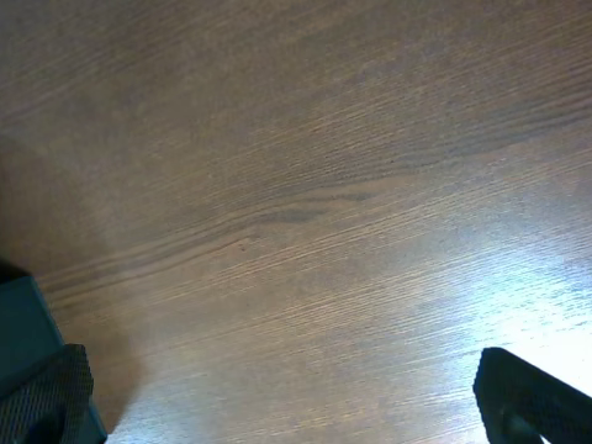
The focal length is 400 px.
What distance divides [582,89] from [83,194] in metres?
0.410

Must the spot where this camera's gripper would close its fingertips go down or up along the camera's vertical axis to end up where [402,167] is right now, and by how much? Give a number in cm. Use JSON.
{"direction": "up", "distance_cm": 7.8}

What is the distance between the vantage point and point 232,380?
36.5 cm

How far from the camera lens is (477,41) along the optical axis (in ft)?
0.975

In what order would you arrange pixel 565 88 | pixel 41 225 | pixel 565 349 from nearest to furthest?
pixel 565 88 < pixel 565 349 < pixel 41 225

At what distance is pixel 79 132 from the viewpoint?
34.3cm

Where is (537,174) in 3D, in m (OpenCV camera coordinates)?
(0.183, -0.036, 0.308)

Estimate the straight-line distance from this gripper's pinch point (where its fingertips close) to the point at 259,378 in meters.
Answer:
0.290

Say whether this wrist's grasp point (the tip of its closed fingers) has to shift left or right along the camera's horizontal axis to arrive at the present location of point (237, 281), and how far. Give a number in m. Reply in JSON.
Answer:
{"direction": "left", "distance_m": 0.048}

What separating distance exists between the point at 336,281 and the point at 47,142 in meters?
0.283

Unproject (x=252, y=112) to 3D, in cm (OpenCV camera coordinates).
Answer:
(-3.6, -8.9, 32.4)

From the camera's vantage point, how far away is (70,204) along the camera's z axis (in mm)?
354

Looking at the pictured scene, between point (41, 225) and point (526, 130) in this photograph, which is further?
point (41, 225)

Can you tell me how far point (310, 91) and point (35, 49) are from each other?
242mm

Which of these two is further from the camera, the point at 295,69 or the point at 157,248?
the point at 157,248

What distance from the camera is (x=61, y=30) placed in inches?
12.98

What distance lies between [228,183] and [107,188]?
0.364 feet

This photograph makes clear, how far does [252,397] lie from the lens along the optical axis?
1.203 ft

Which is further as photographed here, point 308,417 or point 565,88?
point 308,417

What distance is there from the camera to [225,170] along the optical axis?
0.334m

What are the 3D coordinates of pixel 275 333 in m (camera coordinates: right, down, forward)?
(-0.018, 0.098, 0.353)

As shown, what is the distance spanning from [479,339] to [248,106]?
0.269 meters

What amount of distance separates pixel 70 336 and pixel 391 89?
366 mm

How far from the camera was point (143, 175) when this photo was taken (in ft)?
1.123

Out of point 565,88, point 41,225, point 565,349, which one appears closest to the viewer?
point 565,88

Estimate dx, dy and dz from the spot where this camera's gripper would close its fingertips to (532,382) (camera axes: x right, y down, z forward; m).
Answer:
(0.048, -0.004, -0.019)

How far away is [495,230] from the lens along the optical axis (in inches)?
12.52
